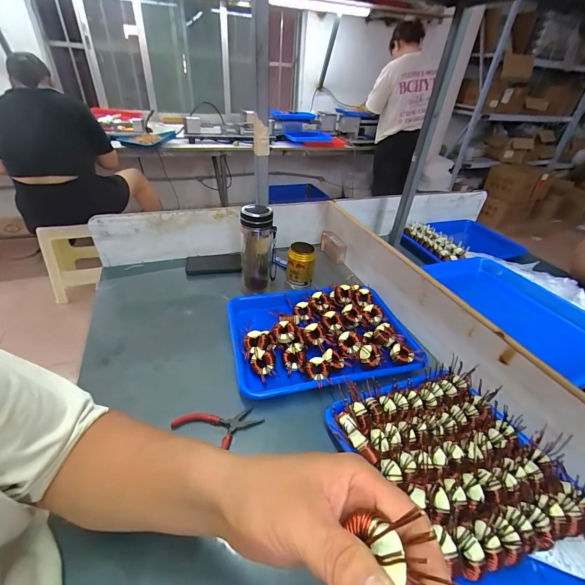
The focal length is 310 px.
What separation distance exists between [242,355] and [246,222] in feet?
0.84

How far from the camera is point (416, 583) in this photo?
15.6 cm

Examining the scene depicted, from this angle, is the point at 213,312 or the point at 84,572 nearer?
the point at 84,572

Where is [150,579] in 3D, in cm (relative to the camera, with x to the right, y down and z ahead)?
(-14.5, 29.2, 31.2)

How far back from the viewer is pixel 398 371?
0.52 m

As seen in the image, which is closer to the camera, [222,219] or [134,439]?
[134,439]

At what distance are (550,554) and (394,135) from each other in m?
2.73

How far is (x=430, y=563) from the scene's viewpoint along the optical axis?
15.8 centimetres

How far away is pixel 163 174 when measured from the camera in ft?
8.43

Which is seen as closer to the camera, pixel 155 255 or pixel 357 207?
pixel 155 255

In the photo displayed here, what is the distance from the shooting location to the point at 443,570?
0.510 feet

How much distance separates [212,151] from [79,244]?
1183mm

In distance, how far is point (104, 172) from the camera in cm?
179.4

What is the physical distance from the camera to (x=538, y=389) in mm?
415

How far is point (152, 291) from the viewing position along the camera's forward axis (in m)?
0.71

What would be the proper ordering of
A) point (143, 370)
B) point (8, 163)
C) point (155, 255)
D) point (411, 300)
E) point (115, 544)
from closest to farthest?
point (115, 544) < point (143, 370) < point (411, 300) < point (155, 255) < point (8, 163)

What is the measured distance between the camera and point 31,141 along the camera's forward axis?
5.081ft

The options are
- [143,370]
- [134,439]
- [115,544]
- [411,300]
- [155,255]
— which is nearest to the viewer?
[134,439]

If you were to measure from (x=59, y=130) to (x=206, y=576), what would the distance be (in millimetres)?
2068

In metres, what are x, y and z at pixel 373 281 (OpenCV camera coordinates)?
(0.202, -0.027, 0.763)

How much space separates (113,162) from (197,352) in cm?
174.2

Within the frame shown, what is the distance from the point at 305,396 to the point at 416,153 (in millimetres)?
682

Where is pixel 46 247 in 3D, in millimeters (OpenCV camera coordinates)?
(-1429, -264, 1781)
